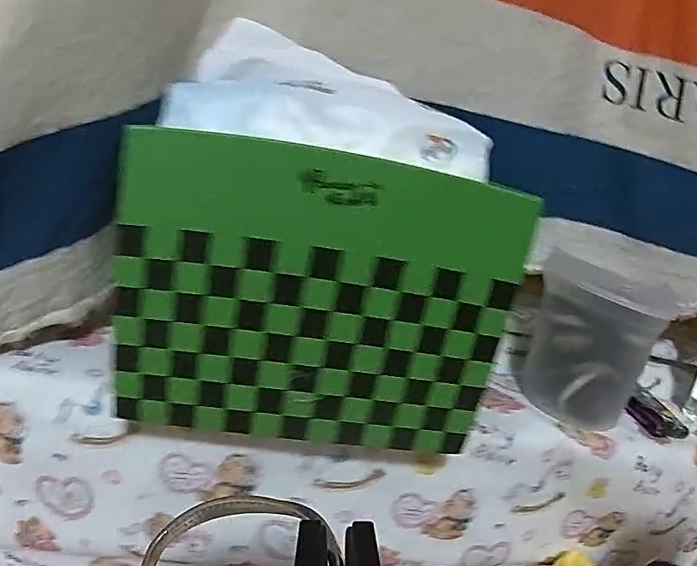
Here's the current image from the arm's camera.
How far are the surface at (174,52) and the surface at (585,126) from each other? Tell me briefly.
Roughly 275 mm.
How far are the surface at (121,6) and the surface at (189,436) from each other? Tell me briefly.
Roughly 221 mm.
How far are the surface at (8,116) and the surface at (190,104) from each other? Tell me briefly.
Roughly 86 mm.
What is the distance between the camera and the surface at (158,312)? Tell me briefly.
209 mm, roughly.
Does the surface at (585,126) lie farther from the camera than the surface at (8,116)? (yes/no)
yes
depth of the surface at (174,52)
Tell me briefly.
Roughly 261 mm.
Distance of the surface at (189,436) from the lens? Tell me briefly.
About 248 mm from the camera.
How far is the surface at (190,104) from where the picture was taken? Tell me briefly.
Maybe 221 mm.
